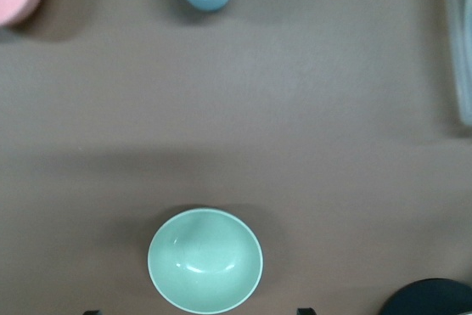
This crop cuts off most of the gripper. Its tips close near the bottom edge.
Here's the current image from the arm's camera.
Input: Verify: TCP axis passes within 0.03 m of the green bowl at (205, 261). (yes/no)
Output: No
Input: Determine the axial distance between the fingertips and the green bowl at (205, 261). (Unit: metres) Tell me briefly.
Output: Something like 0.265 m.
